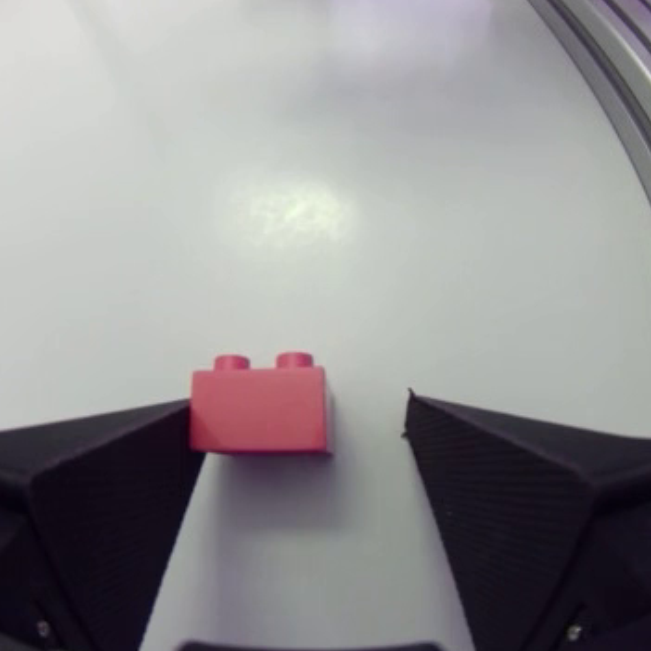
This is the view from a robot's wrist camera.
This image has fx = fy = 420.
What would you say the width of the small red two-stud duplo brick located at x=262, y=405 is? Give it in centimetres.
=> Roughly 2.0 centimetres.
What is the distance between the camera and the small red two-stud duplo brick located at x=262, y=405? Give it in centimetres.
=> It's roughly 9.3 centimetres from the lens.
